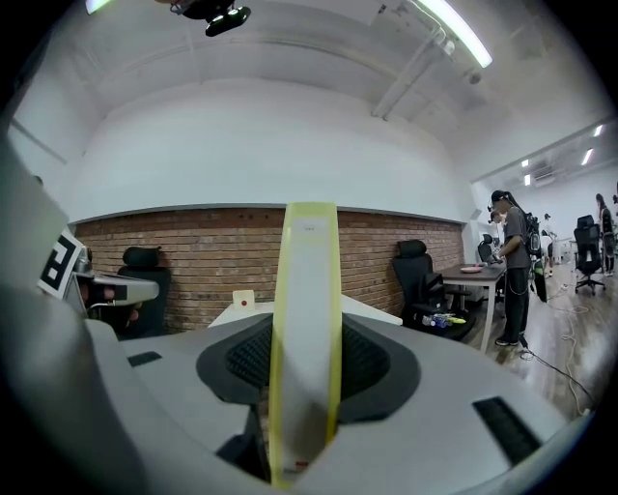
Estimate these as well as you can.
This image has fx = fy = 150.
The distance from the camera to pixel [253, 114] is 100.4 cm.
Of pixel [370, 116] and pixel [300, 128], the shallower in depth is pixel [300, 128].
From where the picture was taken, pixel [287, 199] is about 98.9 cm away.
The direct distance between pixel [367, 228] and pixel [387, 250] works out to 30.7 cm.
